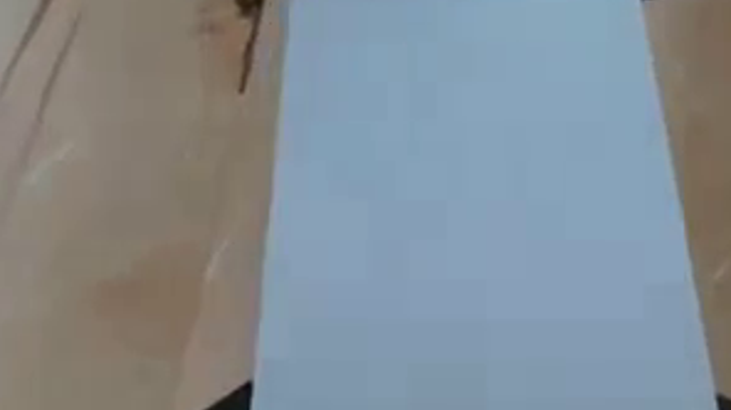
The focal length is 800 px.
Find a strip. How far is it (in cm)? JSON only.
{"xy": [482, 314], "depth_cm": 8.1}
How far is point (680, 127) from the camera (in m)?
0.15
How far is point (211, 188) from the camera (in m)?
0.15
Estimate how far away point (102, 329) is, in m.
0.14
